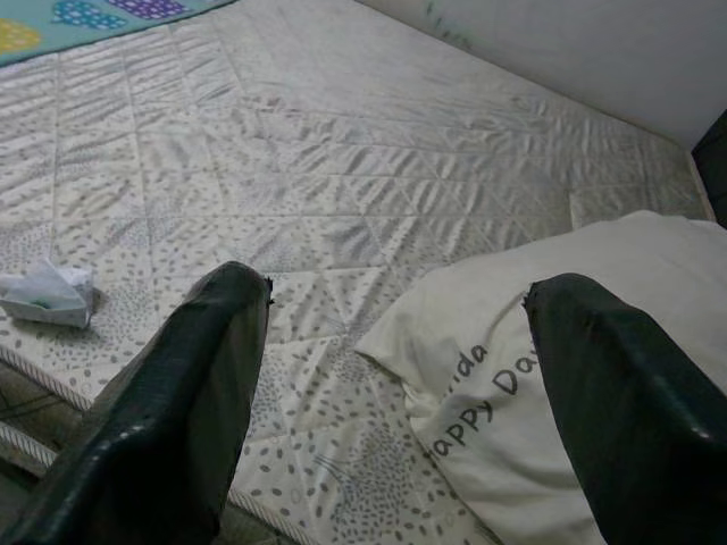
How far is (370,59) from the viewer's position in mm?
1119

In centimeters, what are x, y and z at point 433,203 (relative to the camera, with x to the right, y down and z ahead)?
(11.6, -11.0, 76.4)

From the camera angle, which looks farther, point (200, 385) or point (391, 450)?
point (391, 450)

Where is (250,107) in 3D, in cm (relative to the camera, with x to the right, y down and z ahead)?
(-20.0, -29.1, 81.9)

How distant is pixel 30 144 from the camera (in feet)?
2.013

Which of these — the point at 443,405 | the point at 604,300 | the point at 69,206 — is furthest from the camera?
the point at 69,206

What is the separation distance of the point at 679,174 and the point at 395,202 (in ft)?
2.775

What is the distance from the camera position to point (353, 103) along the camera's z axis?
3.061 feet

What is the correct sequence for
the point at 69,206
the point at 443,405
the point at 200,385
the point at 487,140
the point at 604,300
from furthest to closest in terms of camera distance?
1. the point at 487,140
2. the point at 69,206
3. the point at 443,405
4. the point at 604,300
5. the point at 200,385

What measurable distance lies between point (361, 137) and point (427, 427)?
569 millimetres

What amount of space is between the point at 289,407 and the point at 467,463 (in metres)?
0.176

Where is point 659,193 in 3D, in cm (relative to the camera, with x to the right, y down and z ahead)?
(66.6, -17.4, 103.2)

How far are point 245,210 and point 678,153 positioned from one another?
119.0 centimetres

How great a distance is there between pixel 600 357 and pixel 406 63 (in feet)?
3.994

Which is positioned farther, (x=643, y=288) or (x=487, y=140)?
(x=487, y=140)

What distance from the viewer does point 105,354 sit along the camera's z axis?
441 mm

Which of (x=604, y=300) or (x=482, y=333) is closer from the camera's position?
(x=604, y=300)

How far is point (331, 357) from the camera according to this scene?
0.505 m

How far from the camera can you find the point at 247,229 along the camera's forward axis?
1.986ft

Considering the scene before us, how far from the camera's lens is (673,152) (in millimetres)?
1222

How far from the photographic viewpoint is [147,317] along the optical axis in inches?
18.87

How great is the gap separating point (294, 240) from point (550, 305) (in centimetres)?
53.9

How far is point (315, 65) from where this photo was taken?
1013mm
